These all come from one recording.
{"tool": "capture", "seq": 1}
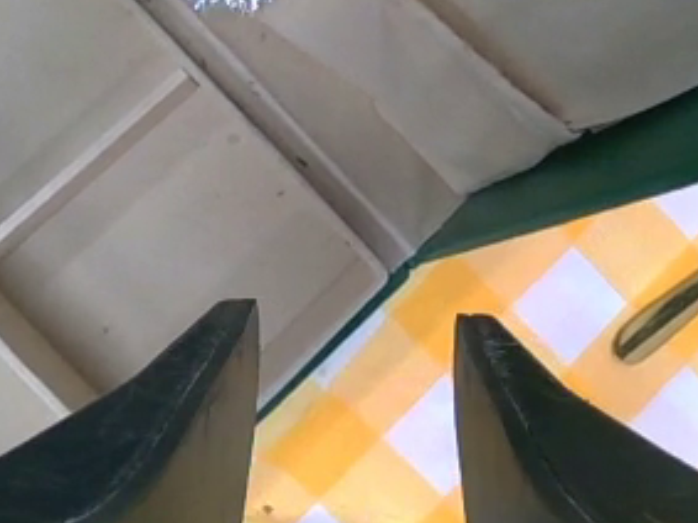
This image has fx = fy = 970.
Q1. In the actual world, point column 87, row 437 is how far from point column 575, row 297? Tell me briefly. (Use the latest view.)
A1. I'd say 208 mm.

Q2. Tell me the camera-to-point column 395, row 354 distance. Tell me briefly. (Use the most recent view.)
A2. 278 mm.

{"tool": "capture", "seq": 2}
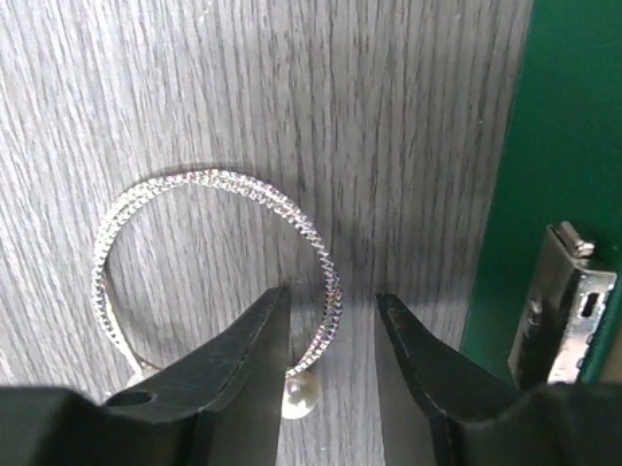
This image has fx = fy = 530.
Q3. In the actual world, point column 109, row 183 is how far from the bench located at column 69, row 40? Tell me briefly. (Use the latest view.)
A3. approx 34 mm

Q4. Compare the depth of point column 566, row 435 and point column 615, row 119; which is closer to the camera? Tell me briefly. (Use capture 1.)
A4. Looks like point column 566, row 435.

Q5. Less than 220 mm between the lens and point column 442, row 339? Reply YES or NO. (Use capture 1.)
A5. NO

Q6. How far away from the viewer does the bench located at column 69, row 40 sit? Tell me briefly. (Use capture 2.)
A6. I'd say 116 mm.

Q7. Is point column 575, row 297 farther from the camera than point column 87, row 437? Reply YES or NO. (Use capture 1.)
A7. YES

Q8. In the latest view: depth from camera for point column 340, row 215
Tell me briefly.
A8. That's 138 mm.

